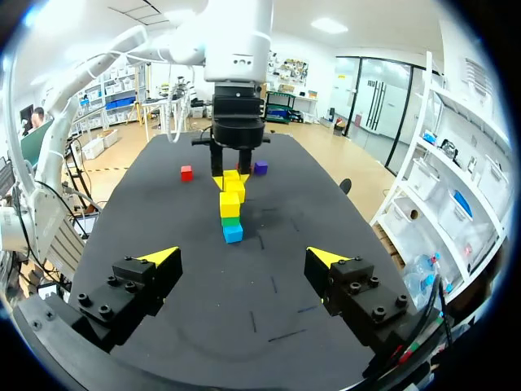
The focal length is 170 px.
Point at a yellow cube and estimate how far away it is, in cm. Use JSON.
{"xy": [229, 199], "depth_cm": 27.0}
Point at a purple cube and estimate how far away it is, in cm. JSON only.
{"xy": [261, 166], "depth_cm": 49.5}
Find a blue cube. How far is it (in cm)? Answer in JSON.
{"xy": [232, 232], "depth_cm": 29.2}
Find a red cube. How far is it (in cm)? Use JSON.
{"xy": [187, 174], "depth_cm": 44.1}
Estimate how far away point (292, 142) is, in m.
0.757
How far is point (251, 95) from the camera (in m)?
0.229
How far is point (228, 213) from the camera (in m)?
0.277
